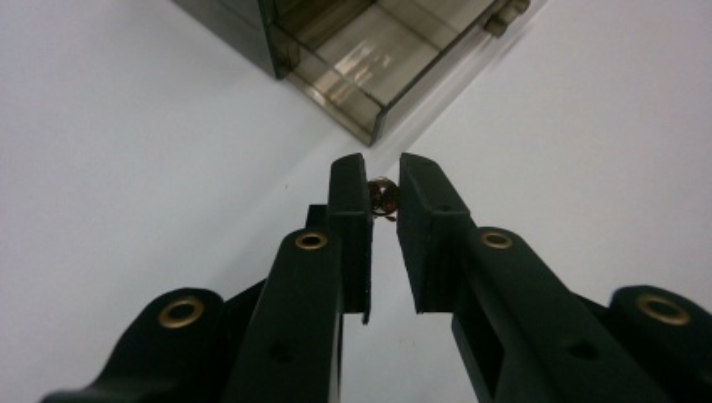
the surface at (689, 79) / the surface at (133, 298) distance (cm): 33.1
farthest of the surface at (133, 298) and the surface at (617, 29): surface at (617, 29)
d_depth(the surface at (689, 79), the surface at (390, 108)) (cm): 5.2
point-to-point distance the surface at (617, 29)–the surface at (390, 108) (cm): 18.1
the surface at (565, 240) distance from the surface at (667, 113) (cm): 11.0
